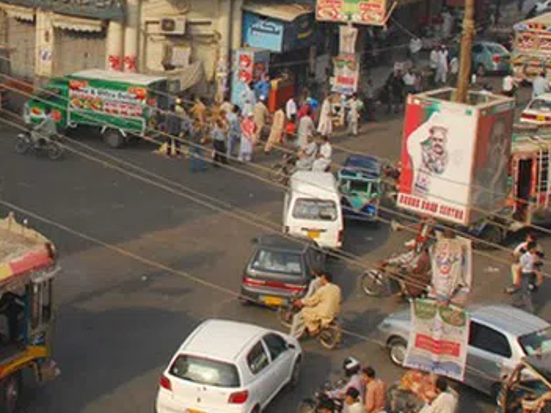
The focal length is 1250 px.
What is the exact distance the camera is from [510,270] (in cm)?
2854

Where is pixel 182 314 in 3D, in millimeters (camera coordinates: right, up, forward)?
(-1758, -2059, 23742)

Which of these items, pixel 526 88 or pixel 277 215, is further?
pixel 526 88

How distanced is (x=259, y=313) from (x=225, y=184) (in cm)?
1036

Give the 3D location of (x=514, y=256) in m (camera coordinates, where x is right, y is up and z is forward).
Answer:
(5.05, -1.07, 27.76)

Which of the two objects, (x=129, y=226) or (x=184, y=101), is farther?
(x=184, y=101)

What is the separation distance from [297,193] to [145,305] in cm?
547

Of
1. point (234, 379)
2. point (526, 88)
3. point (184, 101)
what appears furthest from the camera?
point (526, 88)

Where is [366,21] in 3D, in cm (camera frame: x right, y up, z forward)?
(298, 618, 4240)

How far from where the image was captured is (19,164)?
34516mm

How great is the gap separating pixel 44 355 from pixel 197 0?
26087 millimetres

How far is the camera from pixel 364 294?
2615 centimetres

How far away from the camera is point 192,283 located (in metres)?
25.6

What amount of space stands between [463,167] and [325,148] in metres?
10.5

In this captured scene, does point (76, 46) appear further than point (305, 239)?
Yes

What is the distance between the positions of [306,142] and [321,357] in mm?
15657

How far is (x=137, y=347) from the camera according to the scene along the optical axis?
2185cm

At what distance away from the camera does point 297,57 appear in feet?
151

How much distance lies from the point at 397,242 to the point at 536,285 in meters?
4.70

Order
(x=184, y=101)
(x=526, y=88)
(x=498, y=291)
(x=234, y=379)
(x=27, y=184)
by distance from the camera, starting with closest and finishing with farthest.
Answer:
(x=234, y=379) < (x=498, y=291) < (x=27, y=184) < (x=184, y=101) < (x=526, y=88)

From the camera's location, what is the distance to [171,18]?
4321 centimetres

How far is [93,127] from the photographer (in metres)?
38.1

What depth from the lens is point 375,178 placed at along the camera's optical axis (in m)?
31.0
